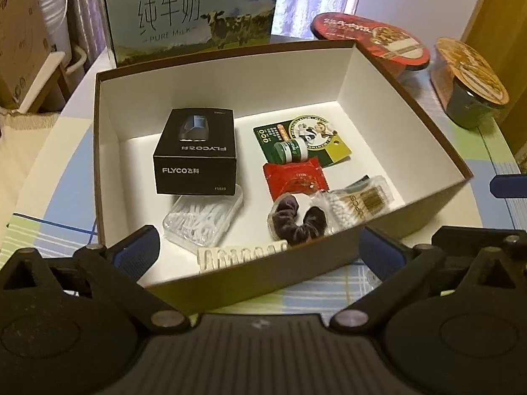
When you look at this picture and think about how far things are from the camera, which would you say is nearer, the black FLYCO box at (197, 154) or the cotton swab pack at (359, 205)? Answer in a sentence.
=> Pretty sure it's the black FLYCO box.
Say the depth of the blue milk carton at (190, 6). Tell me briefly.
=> Looks like 39.5 cm.
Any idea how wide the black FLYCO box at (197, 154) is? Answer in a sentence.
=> It measures about 7.8 cm.
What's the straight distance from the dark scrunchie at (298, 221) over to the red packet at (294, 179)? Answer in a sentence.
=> They're about 4.9 cm apart.
